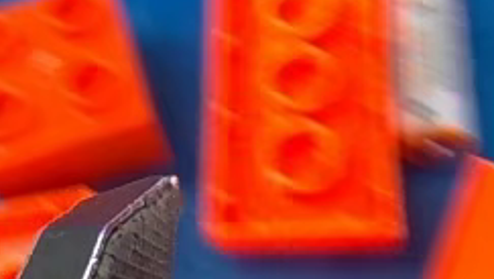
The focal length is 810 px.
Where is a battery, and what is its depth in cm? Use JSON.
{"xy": [429, 29], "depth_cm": 15.5}
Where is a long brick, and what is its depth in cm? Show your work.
Location: (297, 88)
Opposite edges: (204, 90), (393, 90)
Apparent span = 393 - 204 = 189 px
Actual span ≈ 3.5 cm
Distance = focal length * actual span / apparent span = 810 * 3.5 / 189 = 15.0 cm
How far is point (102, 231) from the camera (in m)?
0.079
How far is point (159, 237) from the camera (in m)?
0.095
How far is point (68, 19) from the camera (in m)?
0.154
